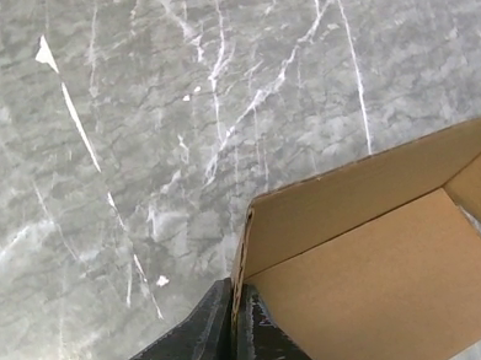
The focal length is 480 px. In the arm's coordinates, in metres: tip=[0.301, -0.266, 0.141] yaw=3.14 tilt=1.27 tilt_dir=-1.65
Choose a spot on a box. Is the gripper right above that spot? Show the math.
Box: at (365, 258)
Going straight down, the gripper lands at: (237, 293)
Offset right in the picture: about 0.053 m
Offset up in the picture: about 0.022 m
Picture right, in the arm's axes = (cos(yaw), sin(yaw)) = (cos(3.14), sin(3.14)) = (-1.000, 0.002)
Picture up, in the arm's axes = (-sin(yaw), cos(yaw)) = (-0.002, -1.000)
Move = offset right * picture right + offset up * picture up = 0.053 * (-1.000, 0.002) + 0.022 * (-0.002, -1.000) = (-0.053, -0.022) m
Target = tip + move = (0.301, -0.266) + (-0.053, -0.022) = (0.248, -0.288) m
Length of the move = sqrt((-0.053)^2 + (-0.022)^2) = 0.057 m
Lined up (within 0.02 m)? 0.057 >= 0.02, so no
